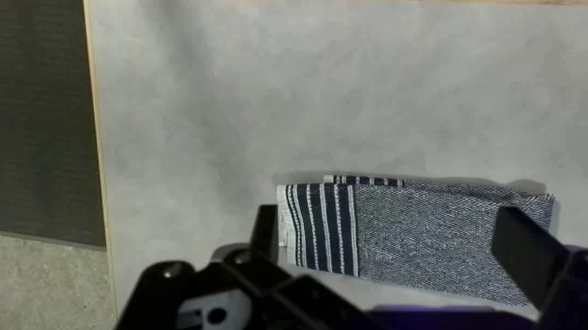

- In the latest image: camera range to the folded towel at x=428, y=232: 54.0 cm.
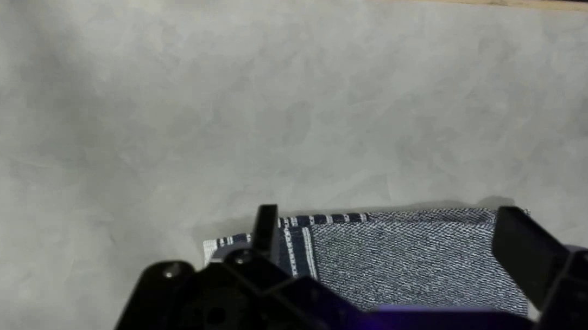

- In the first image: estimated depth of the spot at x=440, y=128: 53.2 cm.
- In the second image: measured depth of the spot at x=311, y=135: 43.3 cm.
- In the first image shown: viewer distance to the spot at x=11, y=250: 176.7 cm.
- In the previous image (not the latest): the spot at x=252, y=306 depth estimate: 10.6 cm.
